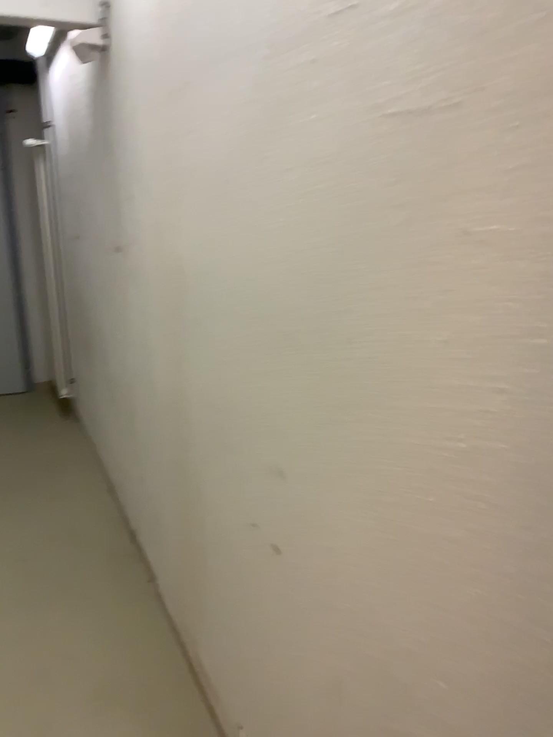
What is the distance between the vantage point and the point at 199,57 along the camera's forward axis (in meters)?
1.35

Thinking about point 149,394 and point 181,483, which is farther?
point 149,394

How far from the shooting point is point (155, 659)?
2092mm

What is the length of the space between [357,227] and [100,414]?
273 cm

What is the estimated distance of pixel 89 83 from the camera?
8.55 feet

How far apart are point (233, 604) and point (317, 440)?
0.73m

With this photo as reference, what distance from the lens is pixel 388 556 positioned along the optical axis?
0.88 m

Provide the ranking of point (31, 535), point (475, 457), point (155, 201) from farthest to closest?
point (31, 535)
point (155, 201)
point (475, 457)

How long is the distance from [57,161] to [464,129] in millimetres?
3260

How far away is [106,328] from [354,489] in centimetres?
213

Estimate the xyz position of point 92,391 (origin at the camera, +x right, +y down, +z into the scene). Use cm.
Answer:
(-107, 18, 357)

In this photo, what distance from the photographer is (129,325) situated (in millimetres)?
2334

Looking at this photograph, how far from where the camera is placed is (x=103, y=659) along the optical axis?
2.09 m

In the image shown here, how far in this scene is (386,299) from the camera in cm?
82

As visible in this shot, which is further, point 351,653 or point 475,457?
point 351,653

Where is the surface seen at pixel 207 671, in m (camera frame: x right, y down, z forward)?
(-0.20, 0.94, 1.85)

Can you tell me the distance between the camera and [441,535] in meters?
0.76

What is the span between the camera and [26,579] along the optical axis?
2.54 metres

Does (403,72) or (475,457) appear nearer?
(475,457)

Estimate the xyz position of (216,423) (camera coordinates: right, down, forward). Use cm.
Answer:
(-15, 16, 151)

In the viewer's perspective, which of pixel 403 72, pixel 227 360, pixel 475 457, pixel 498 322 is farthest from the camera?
pixel 227 360

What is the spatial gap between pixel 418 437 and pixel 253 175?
2.02 feet

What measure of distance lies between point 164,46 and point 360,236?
1.04 meters
